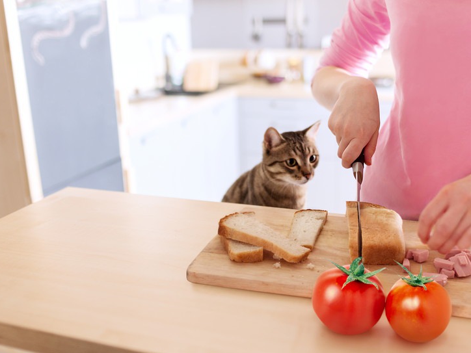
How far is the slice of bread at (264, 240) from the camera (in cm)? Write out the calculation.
Endpoints: (220, 218), (309, 252)
Actual size ≈ 16.9 cm
Size in the image = √((309 − 220)² + (252 − 218)²) = 95 px
Focal length ≈ 540 px
Distance = focal length × actual size / size in the image = 540 × 16.9 / 95 = 96.1 cm
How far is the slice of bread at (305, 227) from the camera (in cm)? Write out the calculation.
Endpoints: (320, 209), (302, 246)
Actual size ≈ 7.9 cm
Size in the image = √((320 − 302)² + (246 − 209)²) = 41 px
Distance = focal length × actual size / size in the image = 540 × 7.9 / 41 = 104.0 cm
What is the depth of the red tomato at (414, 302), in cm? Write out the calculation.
Endpoints: (421, 267), (421, 342)
Actual size ≈ 10.0 cm
Size in the image = 342 − 267 = 75 px
Distance = focal length × actual size / size in the image = 540 × 10.0 / 75 = 72.0 cm
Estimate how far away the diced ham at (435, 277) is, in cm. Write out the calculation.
Endpoints: (423, 273), (445, 285)
Actual size ≈ 3.8 cm
Size in the image = √((445 − 423)² + (285 − 273)²) = 25 px
Distance = focal length × actual size / size in the image = 540 × 3.8 / 25 = 82.1 cm
